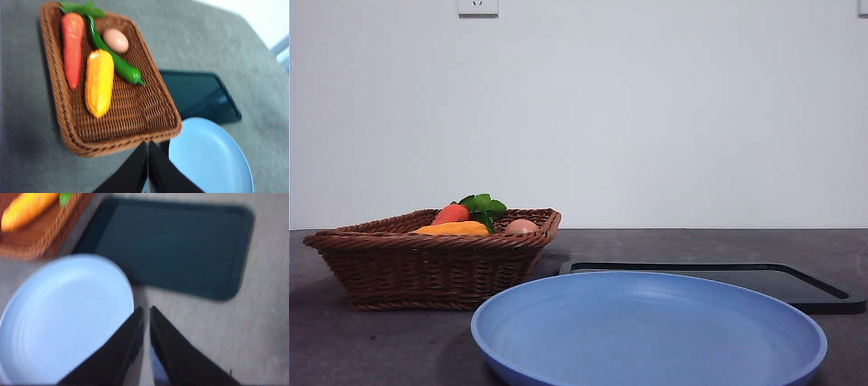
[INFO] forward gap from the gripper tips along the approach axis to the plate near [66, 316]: 208 mm
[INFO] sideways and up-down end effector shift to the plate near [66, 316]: 112 mm left and 148 mm down
